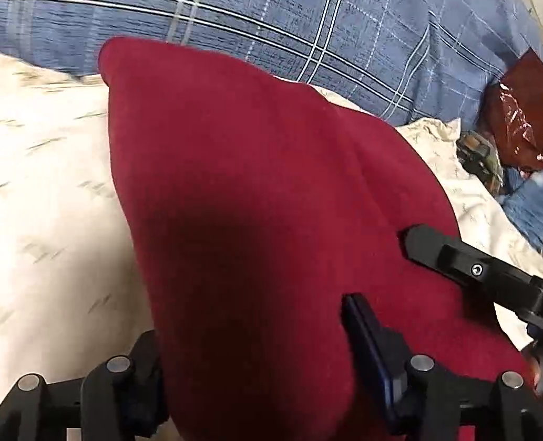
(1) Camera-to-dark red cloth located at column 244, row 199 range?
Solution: 10.6 cm
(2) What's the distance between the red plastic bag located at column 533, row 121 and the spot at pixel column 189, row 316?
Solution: 70.2 cm
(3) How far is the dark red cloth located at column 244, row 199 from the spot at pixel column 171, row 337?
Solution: 5.0 cm
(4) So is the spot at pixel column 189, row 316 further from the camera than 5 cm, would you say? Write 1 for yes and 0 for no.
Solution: 1
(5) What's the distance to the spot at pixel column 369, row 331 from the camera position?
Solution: 9.1 cm
